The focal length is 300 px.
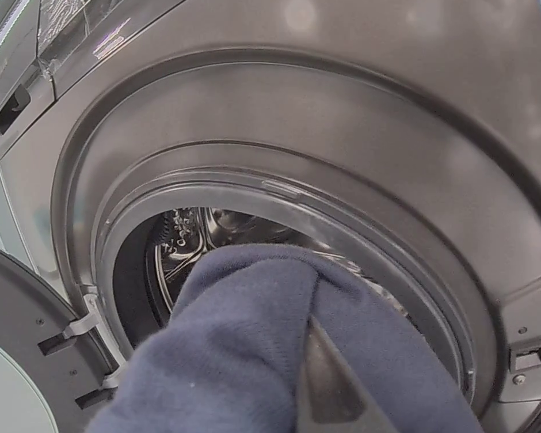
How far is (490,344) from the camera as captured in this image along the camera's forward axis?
0.484 feet

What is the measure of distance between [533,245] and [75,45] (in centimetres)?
30.5

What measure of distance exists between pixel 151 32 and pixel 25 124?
197 millimetres

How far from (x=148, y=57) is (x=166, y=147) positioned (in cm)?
5.8

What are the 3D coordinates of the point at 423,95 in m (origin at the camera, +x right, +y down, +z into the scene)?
(0.065, -0.049, 0.110)

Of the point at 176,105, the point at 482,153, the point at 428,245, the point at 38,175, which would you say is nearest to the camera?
the point at 482,153

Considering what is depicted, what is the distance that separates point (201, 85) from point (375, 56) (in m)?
0.095

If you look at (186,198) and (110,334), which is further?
(110,334)

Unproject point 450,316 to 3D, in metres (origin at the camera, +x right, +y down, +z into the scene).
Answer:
(0.096, 0.058, 0.148)

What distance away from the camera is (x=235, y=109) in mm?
152

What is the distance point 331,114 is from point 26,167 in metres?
0.314

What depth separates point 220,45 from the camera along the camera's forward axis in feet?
0.435

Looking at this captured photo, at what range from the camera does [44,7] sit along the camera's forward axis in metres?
0.174

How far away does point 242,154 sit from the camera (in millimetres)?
163

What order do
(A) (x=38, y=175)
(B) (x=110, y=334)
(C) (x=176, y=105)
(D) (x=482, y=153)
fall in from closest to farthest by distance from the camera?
(D) (x=482, y=153) < (C) (x=176, y=105) < (A) (x=38, y=175) < (B) (x=110, y=334)

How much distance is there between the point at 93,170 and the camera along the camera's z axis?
0.222m

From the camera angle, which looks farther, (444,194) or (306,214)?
(306,214)

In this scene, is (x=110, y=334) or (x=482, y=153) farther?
(x=110, y=334)

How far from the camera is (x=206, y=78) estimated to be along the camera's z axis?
15.0 cm

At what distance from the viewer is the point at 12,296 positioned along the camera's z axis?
0.246 m

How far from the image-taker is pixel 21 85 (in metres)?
0.207

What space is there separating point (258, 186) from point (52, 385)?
12.76 inches

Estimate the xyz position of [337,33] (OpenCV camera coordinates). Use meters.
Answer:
(0.030, -0.078, 0.111)
